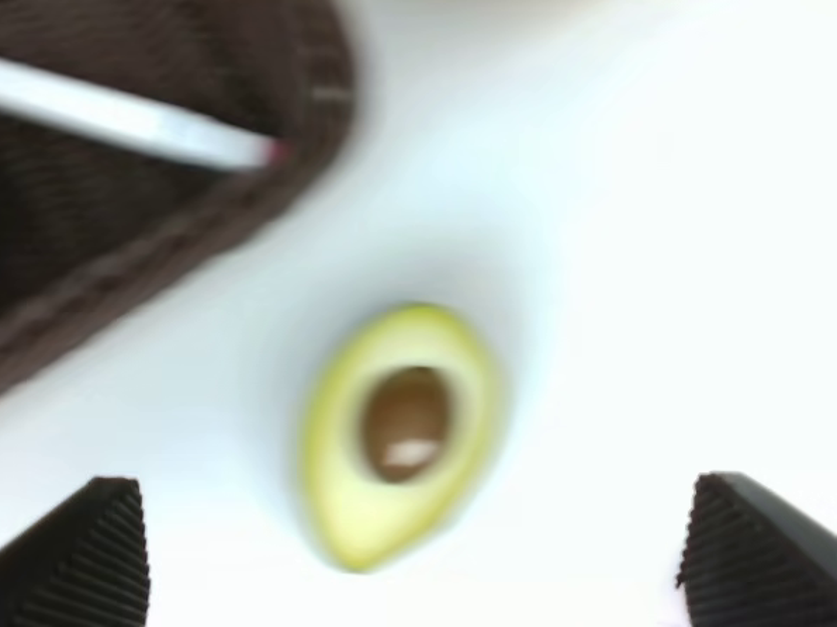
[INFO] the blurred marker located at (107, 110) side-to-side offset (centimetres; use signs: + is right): -10.1
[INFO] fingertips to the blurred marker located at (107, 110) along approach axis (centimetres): 19.3
